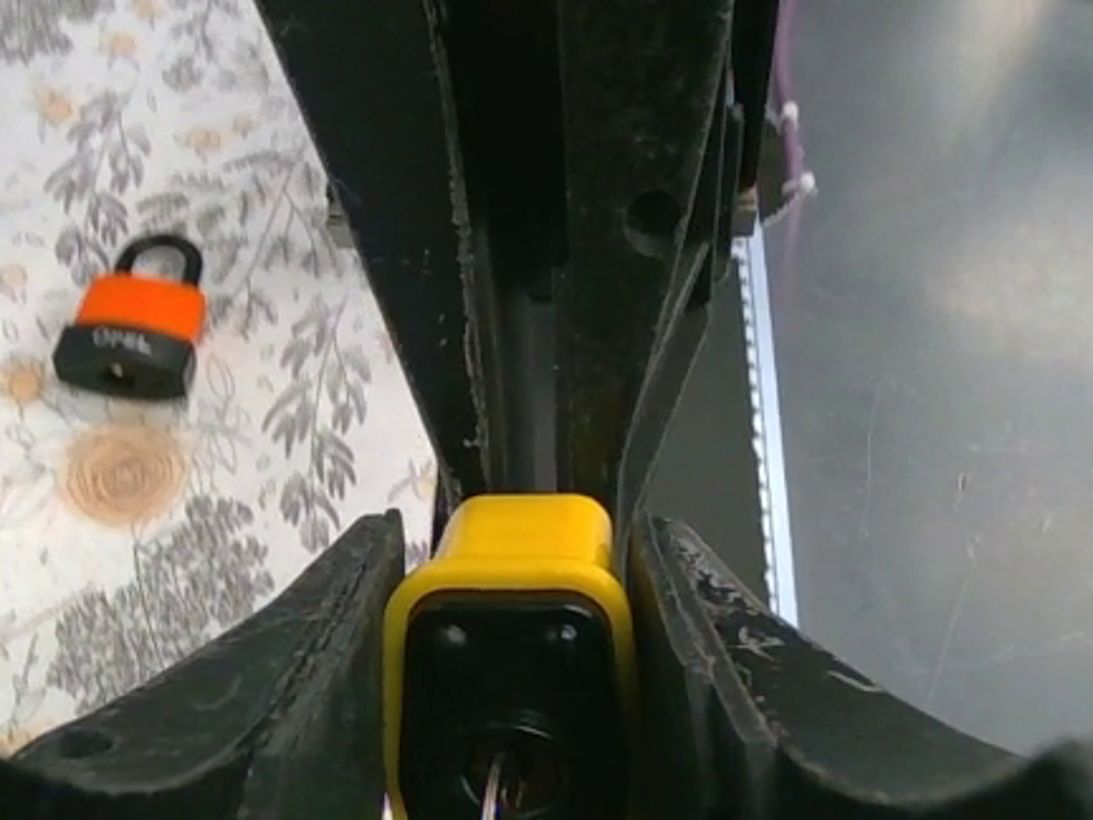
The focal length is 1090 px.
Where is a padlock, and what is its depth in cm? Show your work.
Position in the image: (127, 345)
Opposite edges: (81, 304), (200, 327)
Size in the image = √((200 - 81)² + (327 - 304)²) = 121 px
Real size ≈ 4.2 cm
Distance = focal length × real size / size in the image = 1090 × 4.2 / 121 = 37.8 cm
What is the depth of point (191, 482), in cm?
38.1
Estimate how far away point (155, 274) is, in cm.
42.2
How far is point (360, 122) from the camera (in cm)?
13.6
